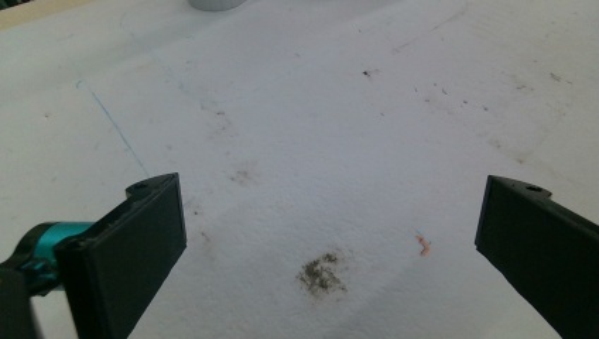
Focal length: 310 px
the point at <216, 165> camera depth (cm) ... 18.7
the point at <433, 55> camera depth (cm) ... 25.0
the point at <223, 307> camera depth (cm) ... 14.2
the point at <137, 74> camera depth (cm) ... 23.6
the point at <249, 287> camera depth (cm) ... 14.7
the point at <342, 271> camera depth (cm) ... 15.2
